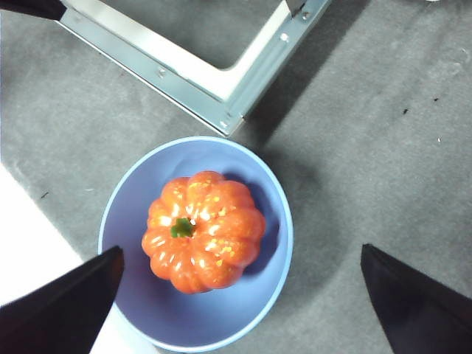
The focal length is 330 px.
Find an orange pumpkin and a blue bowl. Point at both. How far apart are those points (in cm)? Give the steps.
Orange pumpkin: at (203, 234), depth ≈ 20.6 cm
Blue bowl: at (181, 322), depth ≈ 22.4 cm
Offset in the image plane ≈ 6.5 cm
Depth offset = 22.4 - 20.6 = 1.8 cm
Straight-line distance = √(offset in the image plane² + depth offset²) = √(6.5² + 1.8²) = 6.7 cm
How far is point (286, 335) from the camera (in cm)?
23.4
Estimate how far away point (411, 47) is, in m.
0.25
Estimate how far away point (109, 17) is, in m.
0.31
